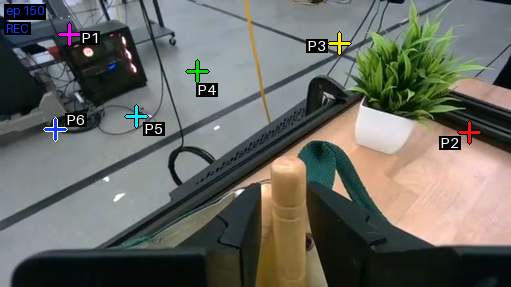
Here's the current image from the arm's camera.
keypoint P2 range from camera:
37 centimeters
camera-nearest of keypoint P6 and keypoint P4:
Keypoint P6
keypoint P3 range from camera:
269 centimeters
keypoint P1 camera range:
184 centimeters
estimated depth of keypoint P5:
187 centimeters
